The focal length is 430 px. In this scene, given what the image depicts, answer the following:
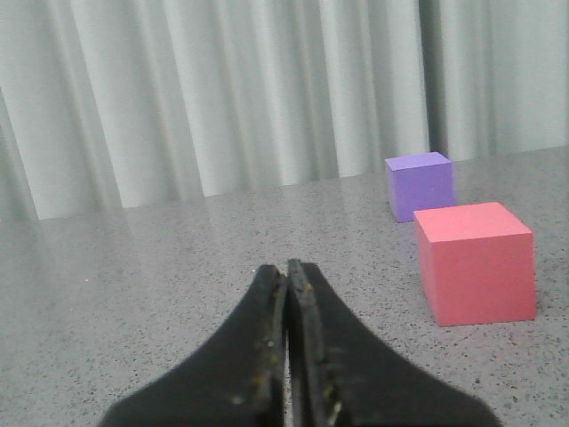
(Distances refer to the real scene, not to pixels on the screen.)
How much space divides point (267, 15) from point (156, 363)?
1.684 feet

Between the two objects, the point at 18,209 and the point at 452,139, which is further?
the point at 18,209

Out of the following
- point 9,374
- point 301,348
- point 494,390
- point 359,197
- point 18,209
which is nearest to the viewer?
point 301,348

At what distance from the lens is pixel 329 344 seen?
0.075 metres

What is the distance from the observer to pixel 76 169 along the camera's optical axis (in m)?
0.754

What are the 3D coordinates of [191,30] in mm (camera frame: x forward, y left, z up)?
(666, 142, 248)

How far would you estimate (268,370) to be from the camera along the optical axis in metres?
0.068

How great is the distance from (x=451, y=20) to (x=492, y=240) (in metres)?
0.477

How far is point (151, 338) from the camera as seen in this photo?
1.096 feet

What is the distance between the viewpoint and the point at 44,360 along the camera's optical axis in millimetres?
328

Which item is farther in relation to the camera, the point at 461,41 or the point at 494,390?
the point at 461,41

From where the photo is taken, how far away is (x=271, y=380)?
6.6cm

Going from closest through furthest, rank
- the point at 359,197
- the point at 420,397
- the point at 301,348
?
the point at 420,397 < the point at 301,348 < the point at 359,197

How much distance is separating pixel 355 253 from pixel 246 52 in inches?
15.92

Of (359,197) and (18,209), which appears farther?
(18,209)

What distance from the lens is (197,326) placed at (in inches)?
13.39

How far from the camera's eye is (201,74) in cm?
68.4

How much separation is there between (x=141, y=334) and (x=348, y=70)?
489 millimetres

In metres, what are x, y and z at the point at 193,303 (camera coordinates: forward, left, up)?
(0.376, 0.079, -0.095)

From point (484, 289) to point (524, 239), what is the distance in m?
0.040

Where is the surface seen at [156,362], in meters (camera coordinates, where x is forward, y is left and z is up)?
(0.303, 0.088, -0.116)

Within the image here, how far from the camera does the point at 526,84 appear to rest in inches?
26.30
